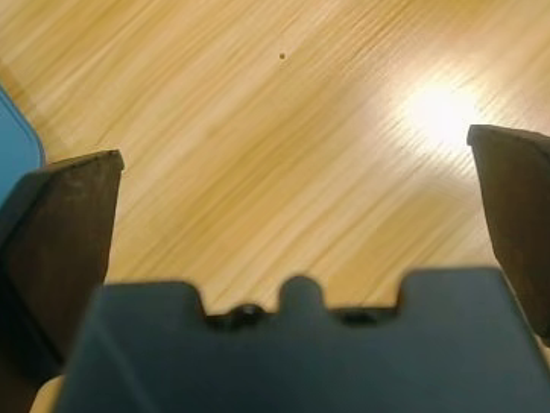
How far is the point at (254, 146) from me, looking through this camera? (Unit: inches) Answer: 12.3 inches
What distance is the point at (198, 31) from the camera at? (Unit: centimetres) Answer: 31.0 centimetres
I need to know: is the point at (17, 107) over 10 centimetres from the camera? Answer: yes
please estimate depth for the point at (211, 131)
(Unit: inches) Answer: 12.3 inches
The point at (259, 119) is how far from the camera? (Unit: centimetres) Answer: 31.1 centimetres
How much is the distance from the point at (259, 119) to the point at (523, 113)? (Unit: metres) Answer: 0.185 metres
